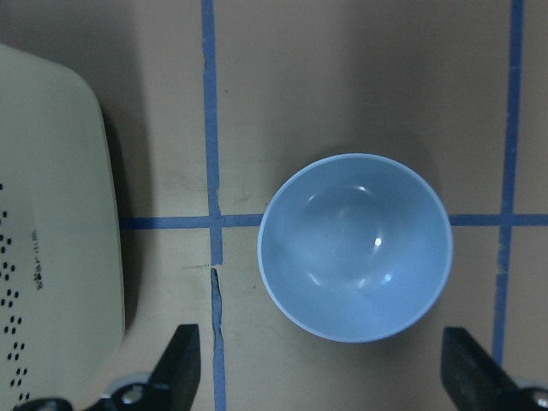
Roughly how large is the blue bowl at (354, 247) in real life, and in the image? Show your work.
Actual span: about 13.7 cm
Edges: (258, 247), (451, 247)
Span in pixels = 451 - 258 = 193 px
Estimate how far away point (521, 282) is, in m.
0.339
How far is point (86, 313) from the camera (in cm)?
27.9
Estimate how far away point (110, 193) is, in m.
0.313
